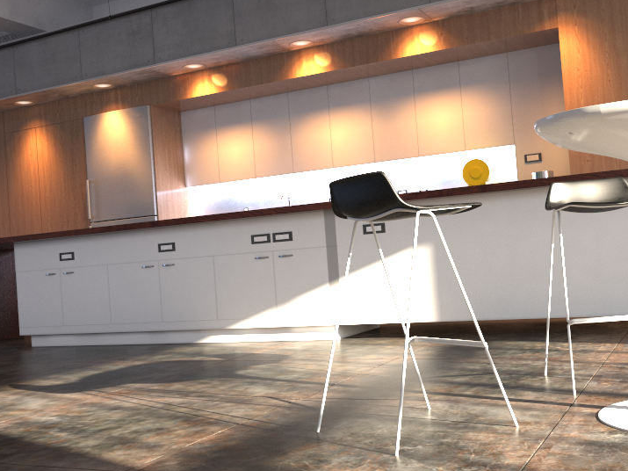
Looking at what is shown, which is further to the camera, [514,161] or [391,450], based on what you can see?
[514,161]

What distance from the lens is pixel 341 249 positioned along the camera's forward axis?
17.7 feet

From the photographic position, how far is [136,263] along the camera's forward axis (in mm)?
6205

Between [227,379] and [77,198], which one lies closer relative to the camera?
[227,379]

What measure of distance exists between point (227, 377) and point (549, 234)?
216 cm

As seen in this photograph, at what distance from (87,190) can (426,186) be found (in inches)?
155

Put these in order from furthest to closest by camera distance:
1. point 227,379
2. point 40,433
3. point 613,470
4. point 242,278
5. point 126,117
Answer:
point 126,117
point 242,278
point 227,379
point 40,433
point 613,470

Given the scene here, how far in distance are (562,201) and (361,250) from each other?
219 centimetres

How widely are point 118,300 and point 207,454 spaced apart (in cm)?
409

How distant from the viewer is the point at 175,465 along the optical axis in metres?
2.30

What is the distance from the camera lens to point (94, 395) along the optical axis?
3.75 meters

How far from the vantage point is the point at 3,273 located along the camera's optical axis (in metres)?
8.00

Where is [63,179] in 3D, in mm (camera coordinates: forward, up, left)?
(9367, 669, 3001)

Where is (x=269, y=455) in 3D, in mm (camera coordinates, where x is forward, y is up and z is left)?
(2327, -658, 133)

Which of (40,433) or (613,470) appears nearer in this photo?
(613,470)

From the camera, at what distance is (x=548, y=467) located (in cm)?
198

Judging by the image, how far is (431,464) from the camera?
2.09m

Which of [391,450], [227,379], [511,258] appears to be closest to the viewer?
[391,450]

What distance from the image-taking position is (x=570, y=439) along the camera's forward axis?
224 cm

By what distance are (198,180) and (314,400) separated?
625 centimetres

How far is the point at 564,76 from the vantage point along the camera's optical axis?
674 centimetres

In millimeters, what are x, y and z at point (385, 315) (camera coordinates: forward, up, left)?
(5251, -543, -482)

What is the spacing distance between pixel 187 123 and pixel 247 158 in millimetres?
939
